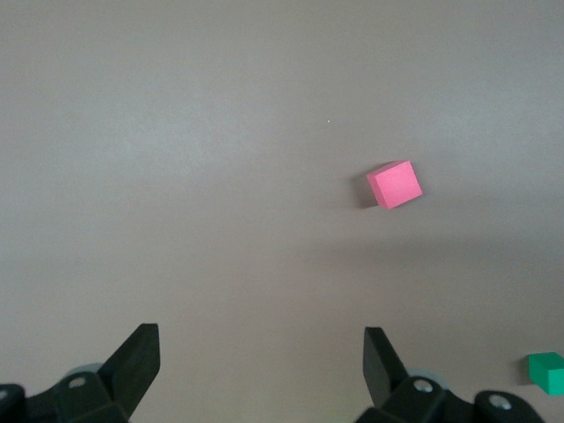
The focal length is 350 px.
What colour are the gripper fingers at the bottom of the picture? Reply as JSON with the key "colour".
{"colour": "black"}

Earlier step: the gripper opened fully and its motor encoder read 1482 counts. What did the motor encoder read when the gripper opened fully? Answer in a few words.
1482 counts

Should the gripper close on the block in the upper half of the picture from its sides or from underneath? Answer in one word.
Sides

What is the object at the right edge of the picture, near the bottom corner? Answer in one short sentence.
It is a green cube, partly cut off by the edge of the picture.

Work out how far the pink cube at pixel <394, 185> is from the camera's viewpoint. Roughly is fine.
549 millimeters

